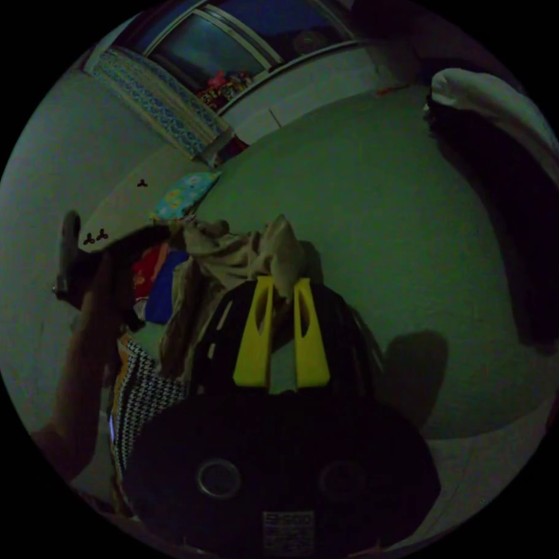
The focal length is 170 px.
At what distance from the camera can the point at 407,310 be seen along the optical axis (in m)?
0.144

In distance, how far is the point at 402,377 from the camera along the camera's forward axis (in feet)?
0.393

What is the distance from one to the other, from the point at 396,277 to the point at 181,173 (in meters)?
2.229

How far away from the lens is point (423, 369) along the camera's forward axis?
0.110 metres

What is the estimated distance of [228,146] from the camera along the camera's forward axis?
1.561m

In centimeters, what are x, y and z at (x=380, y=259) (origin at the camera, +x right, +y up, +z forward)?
(12.1, 2.4, 18.5)

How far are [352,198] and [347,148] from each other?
0.227 metres

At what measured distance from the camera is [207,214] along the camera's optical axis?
2.791 feet

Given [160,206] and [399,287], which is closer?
[399,287]

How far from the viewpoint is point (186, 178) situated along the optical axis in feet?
4.281

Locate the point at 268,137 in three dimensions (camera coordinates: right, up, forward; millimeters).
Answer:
(-100, 1177, 1158)

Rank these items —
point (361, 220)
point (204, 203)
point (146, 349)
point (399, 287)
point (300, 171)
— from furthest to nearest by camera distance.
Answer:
point (204, 203)
point (146, 349)
point (300, 171)
point (361, 220)
point (399, 287)

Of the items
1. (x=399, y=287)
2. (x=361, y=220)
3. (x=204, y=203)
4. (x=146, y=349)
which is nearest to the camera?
(x=399, y=287)

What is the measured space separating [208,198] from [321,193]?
106.5 cm

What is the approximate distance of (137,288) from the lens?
81.0 cm

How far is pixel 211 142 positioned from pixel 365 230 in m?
2.050

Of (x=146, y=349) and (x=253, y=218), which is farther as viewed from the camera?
(x=146, y=349)

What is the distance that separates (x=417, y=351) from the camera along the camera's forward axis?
0.398 ft

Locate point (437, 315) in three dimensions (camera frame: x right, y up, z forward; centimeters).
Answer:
(15.2, -3.4, 12.1)

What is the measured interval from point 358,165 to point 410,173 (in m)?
0.119

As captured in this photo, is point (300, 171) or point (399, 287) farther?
point (300, 171)

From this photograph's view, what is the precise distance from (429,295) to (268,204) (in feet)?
1.348

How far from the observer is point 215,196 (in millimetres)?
973
